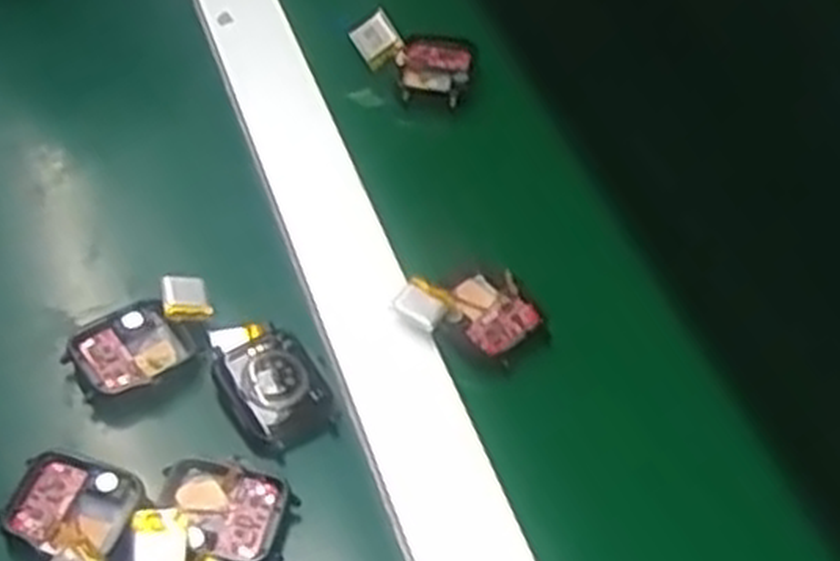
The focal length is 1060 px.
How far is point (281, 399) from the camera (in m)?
0.379
